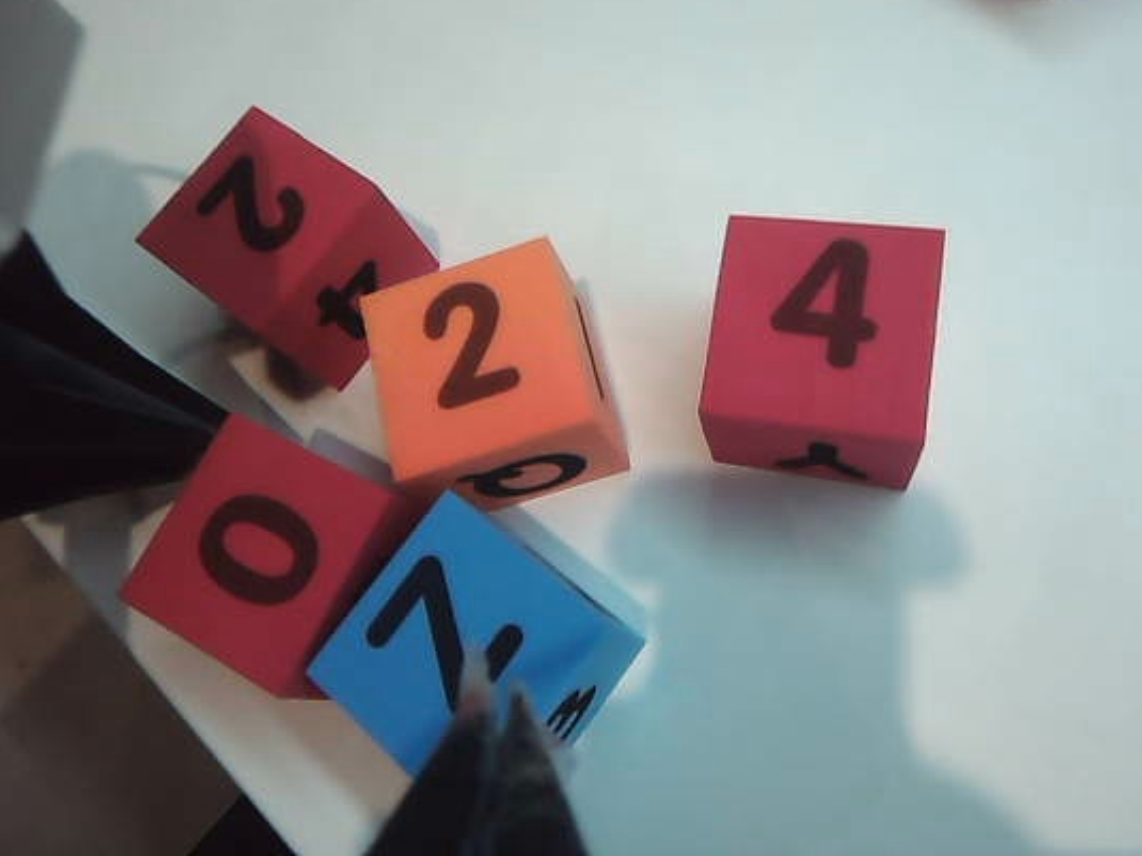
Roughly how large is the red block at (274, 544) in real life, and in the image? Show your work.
Actual size ≈ 5.0 cm
Endpoints: (213, 654), (323, 459)
Apparent size = sqrt((323 - 213)^2 + (654 - 459)^2) = 224 px
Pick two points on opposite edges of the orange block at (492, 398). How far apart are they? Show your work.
Actual size ≈ 6.4 cm
Endpoints: (454, 268), (521, 497)
Apparent size = sqrt((521 - 454)^2 + (497 - 268)^2) = 239 px
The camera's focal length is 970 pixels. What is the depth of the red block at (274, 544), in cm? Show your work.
Distance from the camera = focal length * actual size / apparent size = 970 * 5.0 / 224 = 21.7 cm
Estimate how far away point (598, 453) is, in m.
0.248
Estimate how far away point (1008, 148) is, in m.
0.279
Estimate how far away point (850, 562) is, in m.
0.249
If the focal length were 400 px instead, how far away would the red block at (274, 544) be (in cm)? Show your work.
Distance from the camera = focal length * actual size / apparent size = 400 * 5.0 / 224 = 8.9 cm
